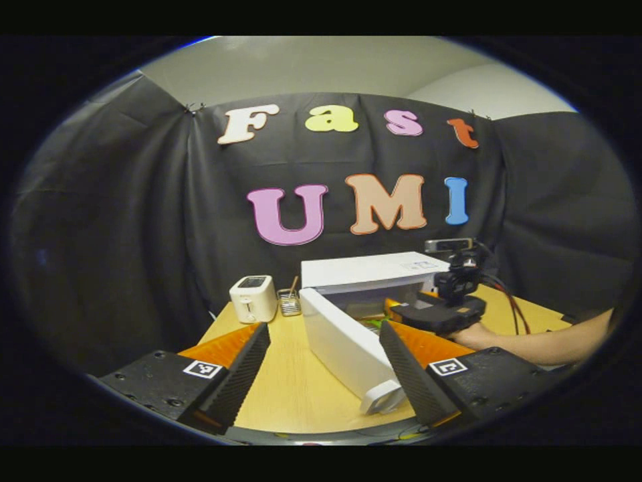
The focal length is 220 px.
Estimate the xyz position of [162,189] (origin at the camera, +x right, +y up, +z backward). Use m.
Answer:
(-0.628, 0.236, -0.648)

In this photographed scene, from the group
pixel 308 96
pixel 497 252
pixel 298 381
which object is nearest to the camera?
pixel 298 381

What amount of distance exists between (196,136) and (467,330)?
117.2 cm

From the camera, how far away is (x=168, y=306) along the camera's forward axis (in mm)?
636

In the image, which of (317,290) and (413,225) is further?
(413,225)

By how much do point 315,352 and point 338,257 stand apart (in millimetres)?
498

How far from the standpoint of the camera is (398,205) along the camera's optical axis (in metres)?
0.868

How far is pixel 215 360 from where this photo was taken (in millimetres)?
88

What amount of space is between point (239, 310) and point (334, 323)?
440 mm

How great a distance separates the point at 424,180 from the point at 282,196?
0.641 meters

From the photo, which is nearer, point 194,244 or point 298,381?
point 298,381

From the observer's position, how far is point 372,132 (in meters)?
0.830

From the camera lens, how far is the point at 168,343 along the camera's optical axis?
1.884 feet

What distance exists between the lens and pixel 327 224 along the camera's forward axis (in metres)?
0.856

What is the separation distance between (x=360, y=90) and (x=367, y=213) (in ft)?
2.885

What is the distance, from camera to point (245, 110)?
762mm

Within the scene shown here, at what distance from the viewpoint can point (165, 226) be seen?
67.5cm

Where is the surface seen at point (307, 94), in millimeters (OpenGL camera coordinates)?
(-67, 782, -774)

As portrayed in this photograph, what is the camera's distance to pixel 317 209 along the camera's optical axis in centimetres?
84.6

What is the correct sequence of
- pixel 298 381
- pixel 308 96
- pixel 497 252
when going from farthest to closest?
pixel 497 252 → pixel 308 96 → pixel 298 381

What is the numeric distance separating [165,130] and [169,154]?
0.137 m

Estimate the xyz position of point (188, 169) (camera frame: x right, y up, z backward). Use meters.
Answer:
(-0.586, 0.361, -0.766)

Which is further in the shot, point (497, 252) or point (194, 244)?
point (497, 252)
